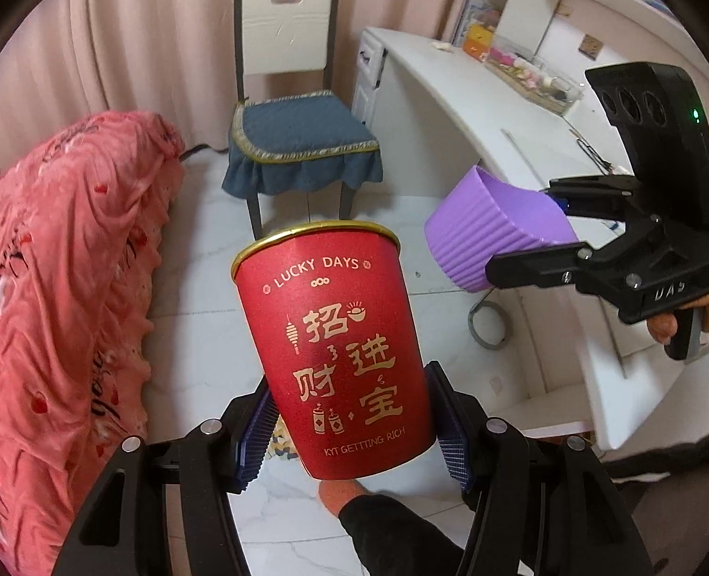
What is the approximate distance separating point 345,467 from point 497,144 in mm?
466

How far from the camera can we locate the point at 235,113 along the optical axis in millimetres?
804

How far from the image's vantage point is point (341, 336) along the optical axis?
78 millimetres

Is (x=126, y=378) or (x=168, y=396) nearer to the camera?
(x=126, y=378)

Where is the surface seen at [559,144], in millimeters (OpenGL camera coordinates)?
(464, 334, -472)

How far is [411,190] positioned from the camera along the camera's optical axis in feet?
4.161

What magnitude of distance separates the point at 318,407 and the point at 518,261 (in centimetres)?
9.7

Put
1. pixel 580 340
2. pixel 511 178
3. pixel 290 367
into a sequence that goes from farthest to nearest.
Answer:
pixel 511 178 > pixel 580 340 > pixel 290 367

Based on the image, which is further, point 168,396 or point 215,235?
point 215,235

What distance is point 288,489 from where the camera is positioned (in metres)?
0.670

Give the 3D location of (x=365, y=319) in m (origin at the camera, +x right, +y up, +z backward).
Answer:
(0.003, -0.009, -0.081)

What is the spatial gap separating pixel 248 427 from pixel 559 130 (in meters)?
0.872

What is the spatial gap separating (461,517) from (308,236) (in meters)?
1.028

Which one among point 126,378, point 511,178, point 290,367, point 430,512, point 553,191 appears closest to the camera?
point 290,367

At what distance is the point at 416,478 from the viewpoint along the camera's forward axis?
0.731 m

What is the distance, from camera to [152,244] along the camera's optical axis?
813mm

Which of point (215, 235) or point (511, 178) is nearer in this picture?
point (511, 178)

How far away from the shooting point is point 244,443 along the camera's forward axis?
67mm

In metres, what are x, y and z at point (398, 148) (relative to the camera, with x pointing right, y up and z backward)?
(0.172, 0.553, -1.044)

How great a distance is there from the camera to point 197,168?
1220 mm

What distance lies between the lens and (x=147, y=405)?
69.6 cm

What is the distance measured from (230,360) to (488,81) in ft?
3.718

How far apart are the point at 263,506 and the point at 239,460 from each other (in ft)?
2.786
